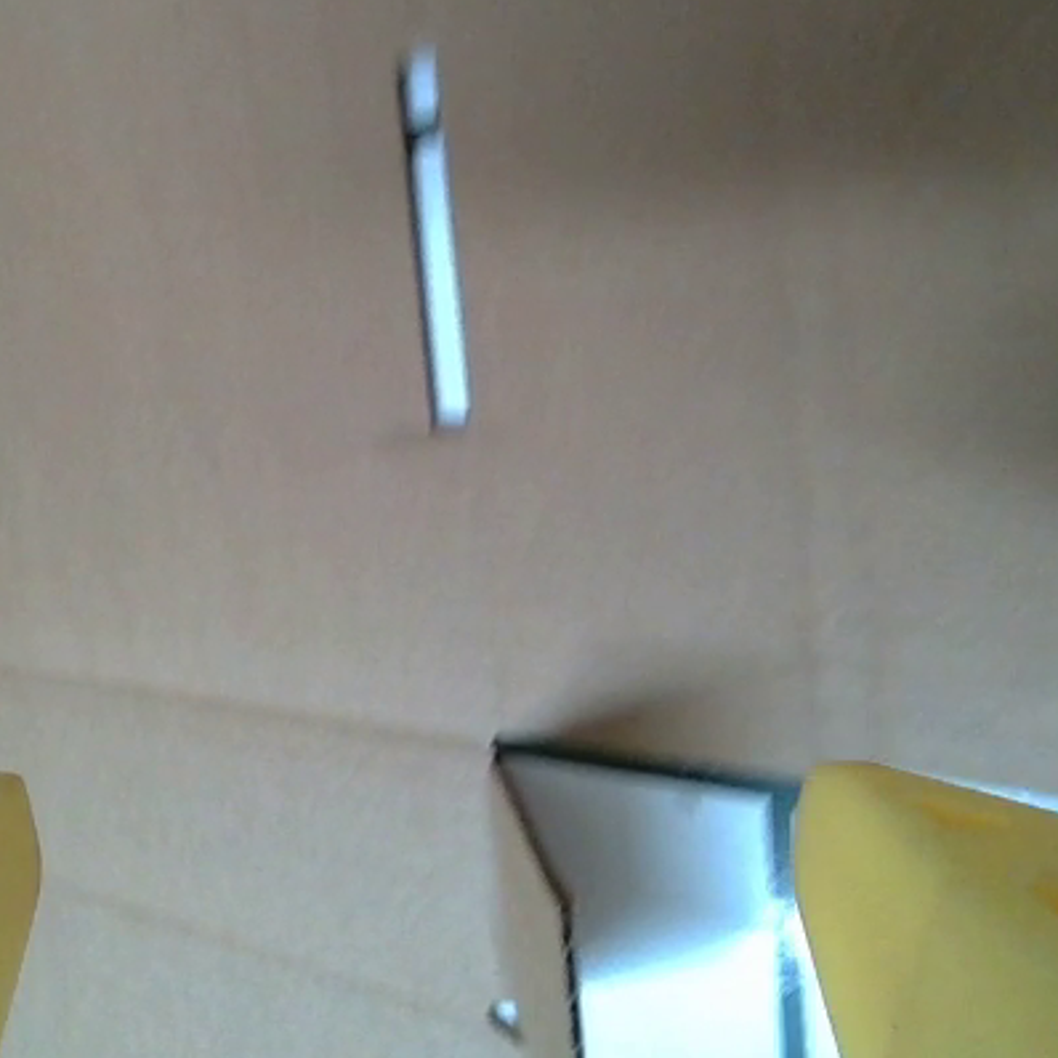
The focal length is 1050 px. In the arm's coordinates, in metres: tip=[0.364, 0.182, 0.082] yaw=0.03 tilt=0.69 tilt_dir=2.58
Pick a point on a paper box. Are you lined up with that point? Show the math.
Paper box: at (152, 482)
Where the gripper would land, going straight down: (691, 628)
Offset right in the picture ≈ -0.110 m
Offset up in the picture ≈ 0.014 m
Picture right, in the arm's axes = (cos(yaw), sin(yaw)) = (cos(0.03), sin(0.03)) = (1.000, 0.030)
Picture up, in the arm's axes = (-sin(yaw), cos(yaw)) = (-0.030, 1.000)
Move = offset right × picture right + offset up × picture up = -0.110 × (1.000, 0.030) + 0.014 × (-0.030, 1.000) = (-0.110, 0.011) m
New position = tip + move = (0.364, 0.182) + (-0.110, 0.011) = (0.254, 0.193) m
Distance to move = √((-0.110)² + 0.011²) = 0.111 m
Lined up (within 0.02 m)? 0.111 ≥ 0.02, so no
